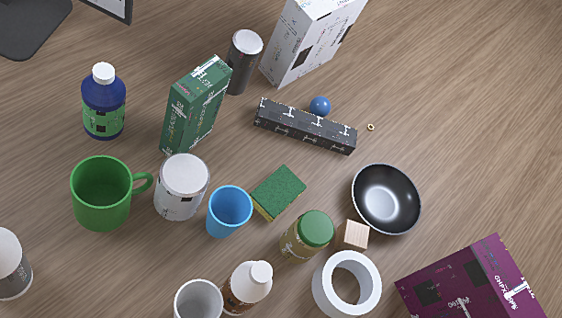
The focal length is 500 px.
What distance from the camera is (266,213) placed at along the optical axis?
851 millimetres

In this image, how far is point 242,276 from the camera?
672 mm

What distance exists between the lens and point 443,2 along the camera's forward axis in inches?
51.42

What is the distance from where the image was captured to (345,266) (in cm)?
85.9

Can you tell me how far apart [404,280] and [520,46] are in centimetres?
81.7

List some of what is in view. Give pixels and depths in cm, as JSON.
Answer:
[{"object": "bottle", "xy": [103, 103], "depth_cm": 75.2}, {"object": "jar", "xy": [307, 236], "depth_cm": 75.9}, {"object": "can", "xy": [181, 186], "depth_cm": 72.8}, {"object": "mug", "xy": [103, 190], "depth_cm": 79.9}]

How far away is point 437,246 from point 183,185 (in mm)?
516

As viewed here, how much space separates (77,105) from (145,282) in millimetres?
326

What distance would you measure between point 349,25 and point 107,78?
0.482m

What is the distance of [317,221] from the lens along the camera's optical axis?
776mm

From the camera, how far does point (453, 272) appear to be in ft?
2.438

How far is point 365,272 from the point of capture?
838mm

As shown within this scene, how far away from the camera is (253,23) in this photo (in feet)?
3.496

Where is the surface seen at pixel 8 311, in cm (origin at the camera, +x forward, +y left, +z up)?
(68.7, 37.2, -20.8)

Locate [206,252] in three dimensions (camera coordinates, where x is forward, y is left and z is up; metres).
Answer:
(0.807, 0.121, -0.152)
